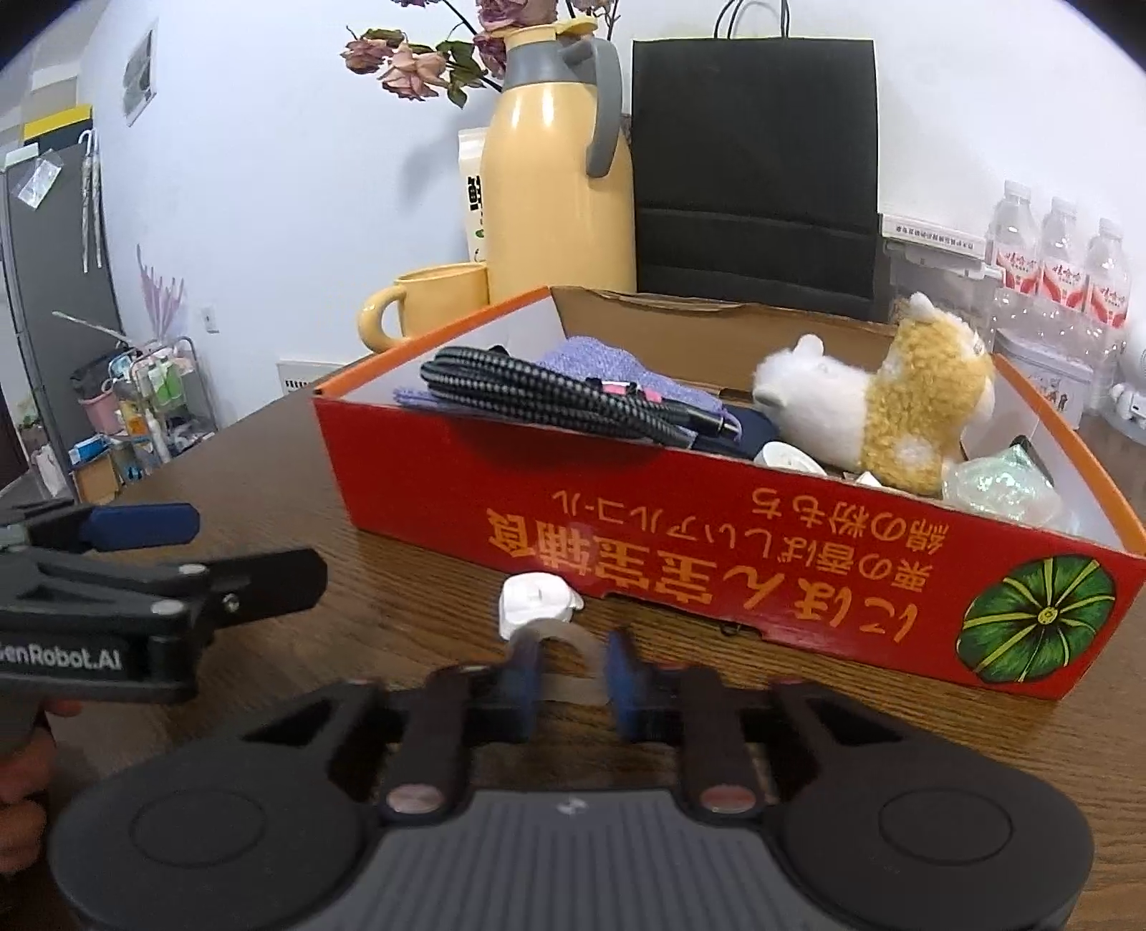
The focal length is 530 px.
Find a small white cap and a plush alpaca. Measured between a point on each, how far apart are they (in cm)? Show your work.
Small white cap: at (531, 596), depth ≈ 18.8 cm
Plush alpaca: at (897, 422), depth ≈ 21.9 cm
Difference in the image plane ≈ 18.5 cm
Depth difference = 21.9 − 18.8 = 3.1 cm
Distance = √(difference in the image plane² + depth difference²) = √(18.5² + 3.1²) = 18.8 cm
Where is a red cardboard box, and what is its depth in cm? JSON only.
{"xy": [837, 567], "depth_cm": 14.4}
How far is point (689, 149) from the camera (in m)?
0.429
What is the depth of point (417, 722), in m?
0.073
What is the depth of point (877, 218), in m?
0.368
